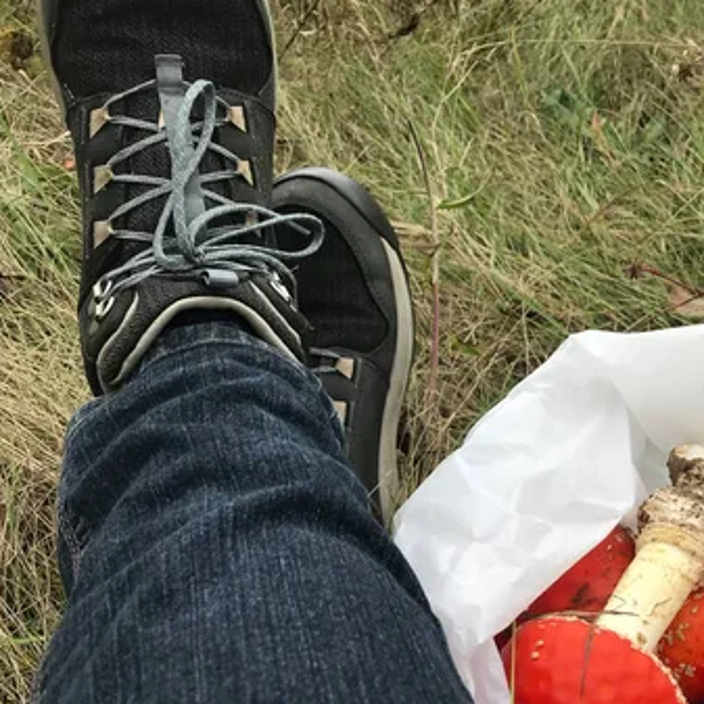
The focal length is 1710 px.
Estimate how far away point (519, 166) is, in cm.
91.2
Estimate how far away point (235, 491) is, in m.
0.580
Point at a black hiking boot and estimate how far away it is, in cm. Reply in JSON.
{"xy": [161, 99], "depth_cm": 78.0}
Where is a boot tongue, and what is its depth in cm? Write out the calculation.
Position in the image: (166, 147)
Endpoints: (161, 55), (170, 235)
Apparent size = √((170 − 161)² + (235 − 55)²) = 180 px
Real size ≈ 8.2 cm
Distance = focal length × real size / apparent size = 1710 × 8.2 / 180 = 77.9 cm
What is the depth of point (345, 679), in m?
0.523
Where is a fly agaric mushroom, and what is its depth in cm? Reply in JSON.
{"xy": [613, 665], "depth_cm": 59.4}
